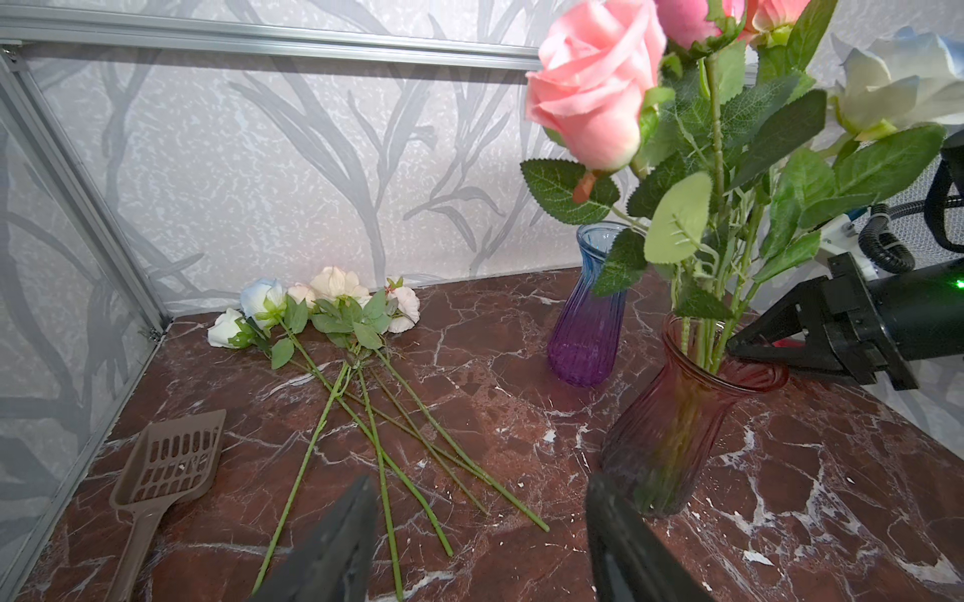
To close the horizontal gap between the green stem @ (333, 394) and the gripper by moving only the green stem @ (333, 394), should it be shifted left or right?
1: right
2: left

1

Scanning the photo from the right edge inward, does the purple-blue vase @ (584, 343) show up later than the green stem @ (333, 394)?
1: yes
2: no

2

